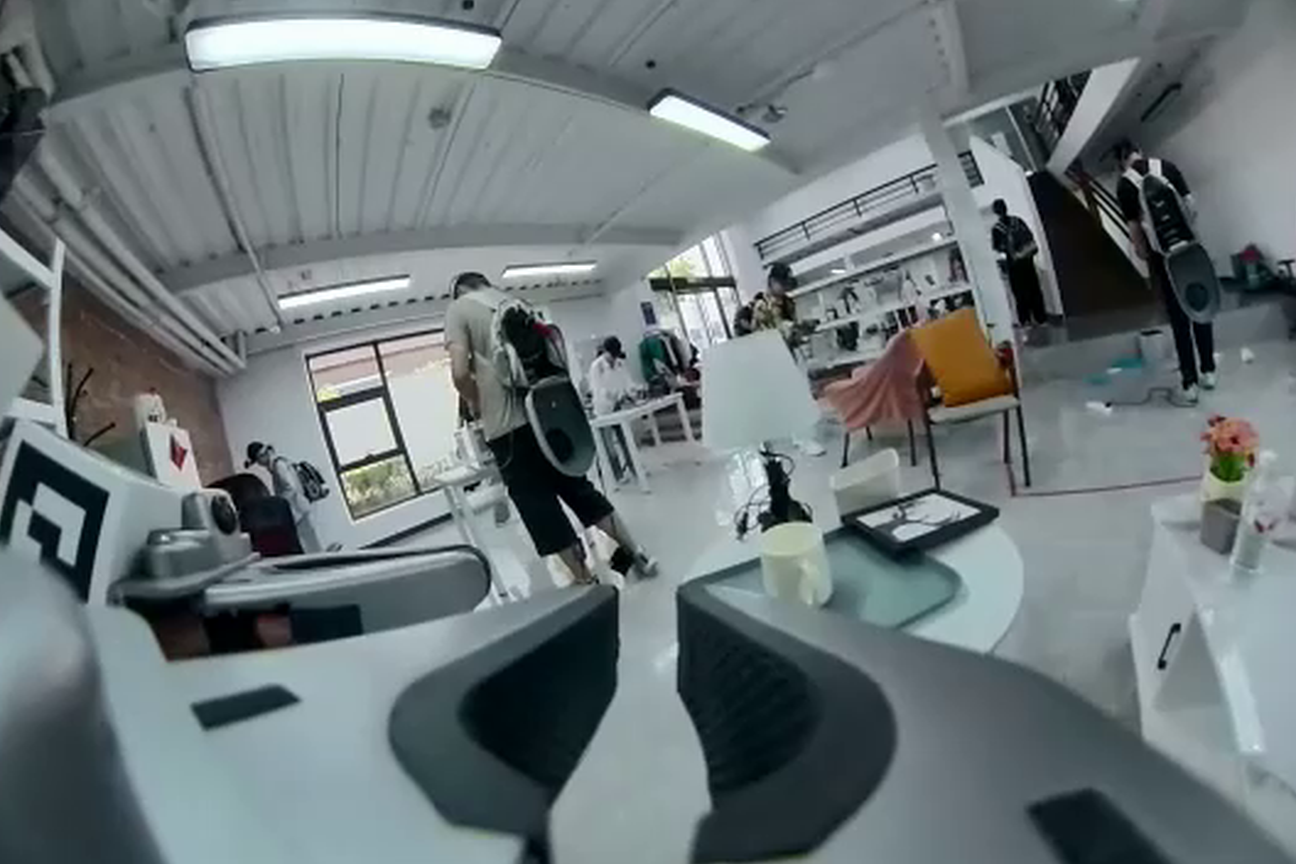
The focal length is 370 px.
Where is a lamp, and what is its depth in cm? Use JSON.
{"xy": [754, 384], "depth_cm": 55.7}
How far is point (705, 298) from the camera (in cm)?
494.2
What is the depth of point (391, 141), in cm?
173.6
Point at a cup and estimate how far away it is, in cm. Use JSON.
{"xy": [796, 575], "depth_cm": 39.2}
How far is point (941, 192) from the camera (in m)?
2.372
